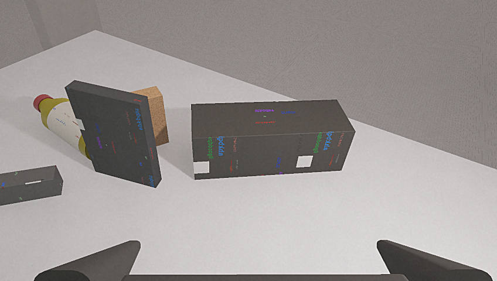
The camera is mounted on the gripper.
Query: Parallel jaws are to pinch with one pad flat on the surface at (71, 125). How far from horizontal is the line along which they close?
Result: 56 degrees
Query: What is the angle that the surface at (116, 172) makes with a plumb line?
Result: 0 degrees
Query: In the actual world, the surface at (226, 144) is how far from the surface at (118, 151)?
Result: 14 centimetres
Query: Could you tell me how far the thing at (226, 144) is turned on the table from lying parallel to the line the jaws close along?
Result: 8 degrees
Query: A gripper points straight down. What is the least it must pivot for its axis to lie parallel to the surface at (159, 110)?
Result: 0 degrees
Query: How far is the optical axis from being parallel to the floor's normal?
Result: 48 degrees
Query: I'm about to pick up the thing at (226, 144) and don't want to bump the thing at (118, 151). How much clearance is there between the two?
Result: 5 centimetres
